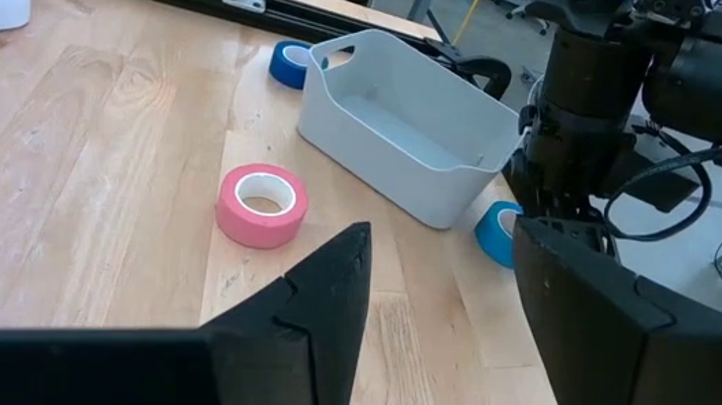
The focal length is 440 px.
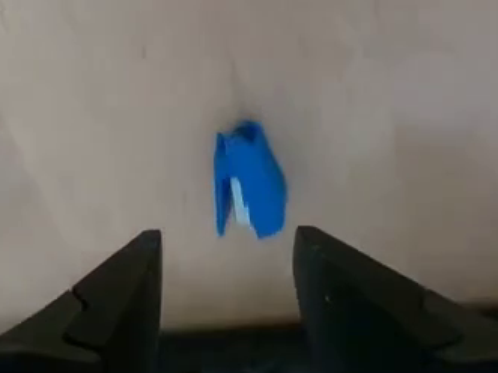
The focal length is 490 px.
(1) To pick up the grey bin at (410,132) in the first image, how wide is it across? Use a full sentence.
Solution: To fit around the grey bin at (410,132) in the first image, the fingers should spread 18.6 cm.
